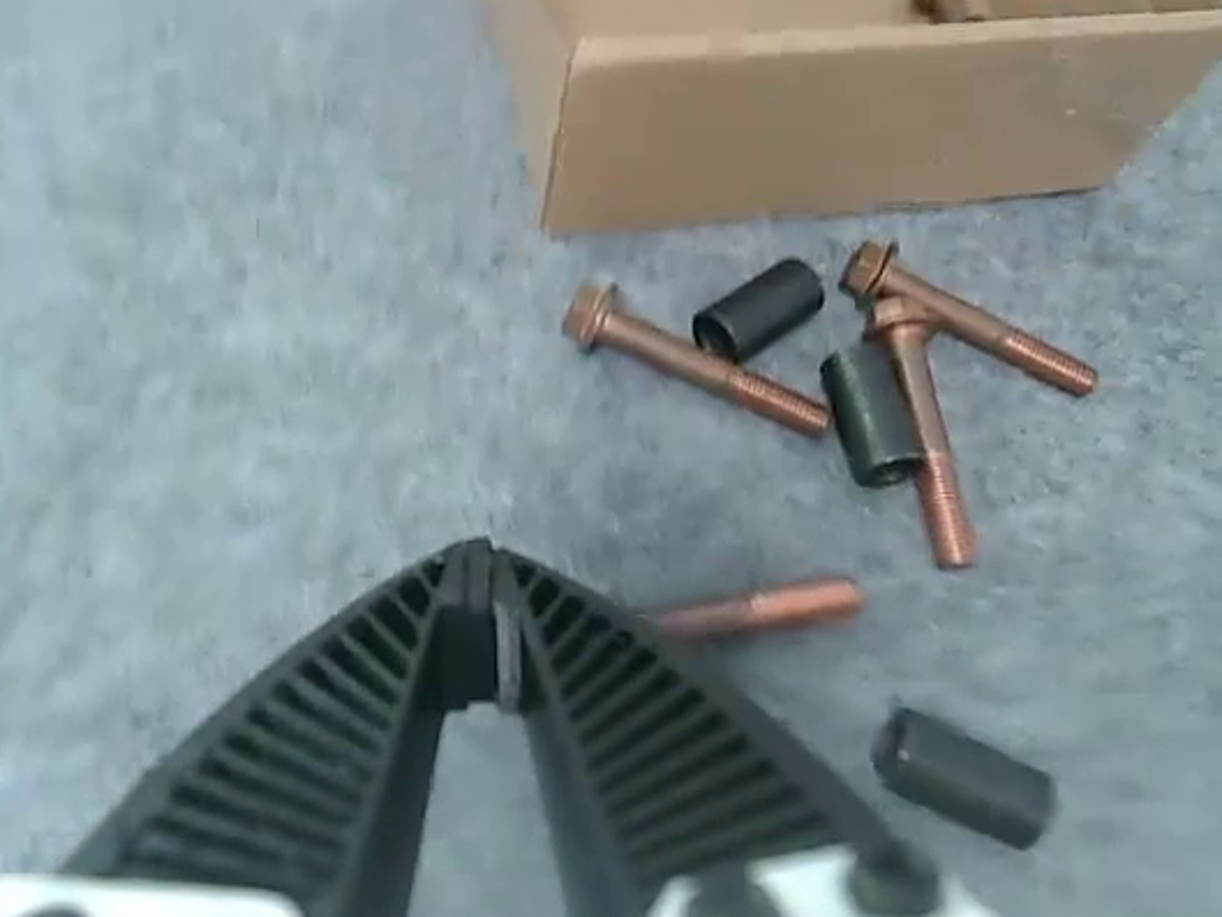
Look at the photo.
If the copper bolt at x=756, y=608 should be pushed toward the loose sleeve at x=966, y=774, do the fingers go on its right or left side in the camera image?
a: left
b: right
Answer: a: left
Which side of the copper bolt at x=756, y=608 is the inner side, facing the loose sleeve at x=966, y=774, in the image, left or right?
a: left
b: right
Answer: b: right
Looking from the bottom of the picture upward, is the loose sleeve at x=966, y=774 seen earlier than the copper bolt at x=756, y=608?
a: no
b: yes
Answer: b: yes
